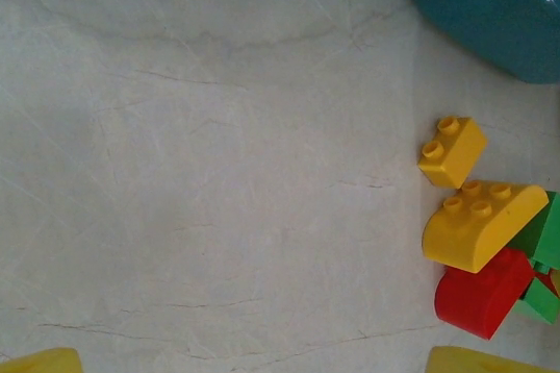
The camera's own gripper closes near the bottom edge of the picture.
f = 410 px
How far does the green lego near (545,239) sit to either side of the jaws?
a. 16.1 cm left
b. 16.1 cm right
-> b
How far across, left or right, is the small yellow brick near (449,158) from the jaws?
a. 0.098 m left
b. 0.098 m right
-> b
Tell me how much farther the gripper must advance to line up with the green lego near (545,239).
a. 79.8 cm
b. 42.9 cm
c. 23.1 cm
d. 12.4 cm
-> d
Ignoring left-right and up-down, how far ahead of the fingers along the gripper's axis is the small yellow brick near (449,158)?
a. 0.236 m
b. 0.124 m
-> b
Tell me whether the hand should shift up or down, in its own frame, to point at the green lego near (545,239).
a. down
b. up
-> a
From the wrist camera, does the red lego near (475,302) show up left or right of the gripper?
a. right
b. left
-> a
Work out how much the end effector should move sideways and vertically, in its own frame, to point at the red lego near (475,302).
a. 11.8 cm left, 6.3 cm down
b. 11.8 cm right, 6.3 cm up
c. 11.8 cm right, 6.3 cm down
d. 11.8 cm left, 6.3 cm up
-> c
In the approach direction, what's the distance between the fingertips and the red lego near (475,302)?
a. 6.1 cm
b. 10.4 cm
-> b
